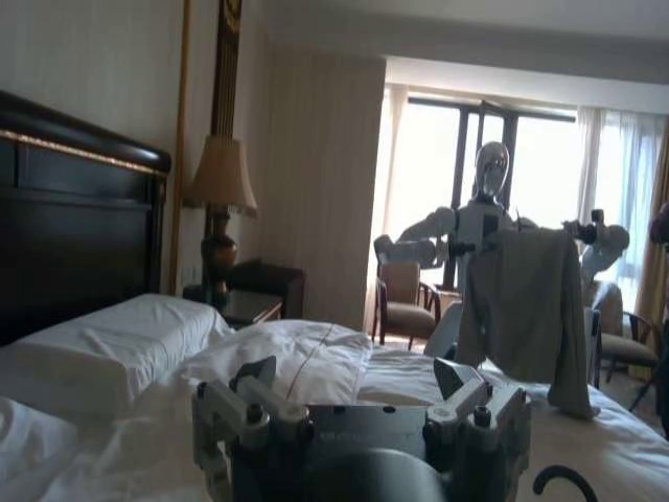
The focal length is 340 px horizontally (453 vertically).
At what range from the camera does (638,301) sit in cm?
382.1

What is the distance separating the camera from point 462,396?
0.469 ft

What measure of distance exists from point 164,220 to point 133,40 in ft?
2.225

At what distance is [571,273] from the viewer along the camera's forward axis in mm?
1291

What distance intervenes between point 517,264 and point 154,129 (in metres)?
1.788

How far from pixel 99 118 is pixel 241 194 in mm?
763

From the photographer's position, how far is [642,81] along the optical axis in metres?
2.872

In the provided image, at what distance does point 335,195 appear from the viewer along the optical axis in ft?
11.066

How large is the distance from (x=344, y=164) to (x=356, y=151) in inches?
6.20

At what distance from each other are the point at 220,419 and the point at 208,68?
2336mm

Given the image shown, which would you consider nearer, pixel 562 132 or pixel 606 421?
pixel 606 421

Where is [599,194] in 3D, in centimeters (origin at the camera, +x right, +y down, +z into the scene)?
(303.8, -53.5, 393.9)

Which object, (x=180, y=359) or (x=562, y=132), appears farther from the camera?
(x=562, y=132)

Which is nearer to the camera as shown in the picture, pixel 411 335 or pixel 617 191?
pixel 411 335

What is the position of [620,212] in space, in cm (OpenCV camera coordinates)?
(325.2, -36.6, 390.4)

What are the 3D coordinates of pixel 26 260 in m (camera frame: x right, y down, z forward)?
(-1.039, 0.015, 1.118)

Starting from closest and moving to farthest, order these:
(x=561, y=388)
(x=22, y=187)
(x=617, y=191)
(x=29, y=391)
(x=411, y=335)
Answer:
(x=29, y=391) → (x=22, y=187) → (x=561, y=388) → (x=411, y=335) → (x=617, y=191)

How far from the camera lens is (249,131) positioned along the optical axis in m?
2.994

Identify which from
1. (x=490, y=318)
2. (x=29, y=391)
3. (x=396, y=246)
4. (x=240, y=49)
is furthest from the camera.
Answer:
(x=240, y=49)

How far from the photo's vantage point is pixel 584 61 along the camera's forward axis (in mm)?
2919

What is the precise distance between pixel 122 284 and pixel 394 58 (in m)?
2.633

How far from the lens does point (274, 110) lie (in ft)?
11.198

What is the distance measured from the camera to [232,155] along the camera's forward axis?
2.000 meters
